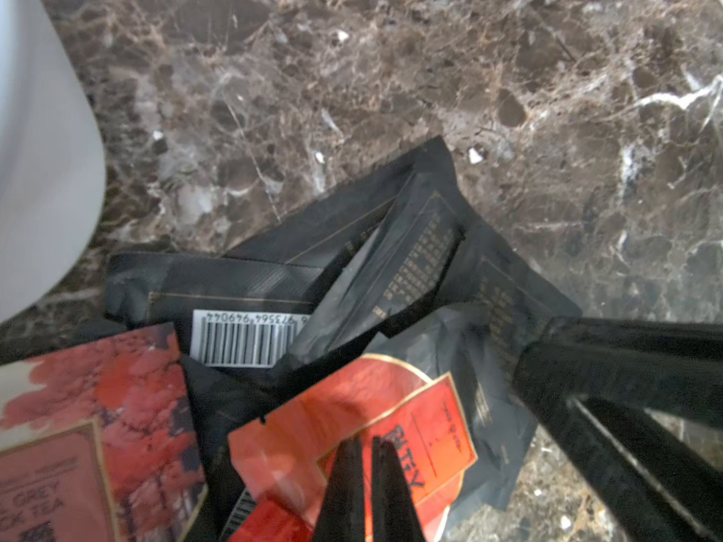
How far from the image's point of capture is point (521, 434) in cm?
13.4

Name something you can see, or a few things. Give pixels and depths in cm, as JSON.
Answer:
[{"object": "orange-red tea bag", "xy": [302, 441], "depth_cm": 9.7}]

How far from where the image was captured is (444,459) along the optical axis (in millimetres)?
112

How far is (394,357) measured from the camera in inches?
4.20

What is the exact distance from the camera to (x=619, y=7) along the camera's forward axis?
17.0 cm

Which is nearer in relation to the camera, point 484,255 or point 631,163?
point 484,255

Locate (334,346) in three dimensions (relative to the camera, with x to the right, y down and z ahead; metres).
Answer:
(-0.009, 0.023, 0.111)

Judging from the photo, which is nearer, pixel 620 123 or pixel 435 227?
pixel 435 227

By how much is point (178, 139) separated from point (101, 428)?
0.078 metres

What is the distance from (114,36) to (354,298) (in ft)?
0.338

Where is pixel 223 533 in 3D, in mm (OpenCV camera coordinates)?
(-38, 68, 94)

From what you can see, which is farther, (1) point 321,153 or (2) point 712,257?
(2) point 712,257

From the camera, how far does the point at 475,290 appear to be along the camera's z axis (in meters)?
0.130

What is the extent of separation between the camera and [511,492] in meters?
0.136

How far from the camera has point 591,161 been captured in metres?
0.159

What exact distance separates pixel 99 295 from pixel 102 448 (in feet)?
0.126

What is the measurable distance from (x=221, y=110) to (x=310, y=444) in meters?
0.102

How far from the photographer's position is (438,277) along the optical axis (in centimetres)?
12.4
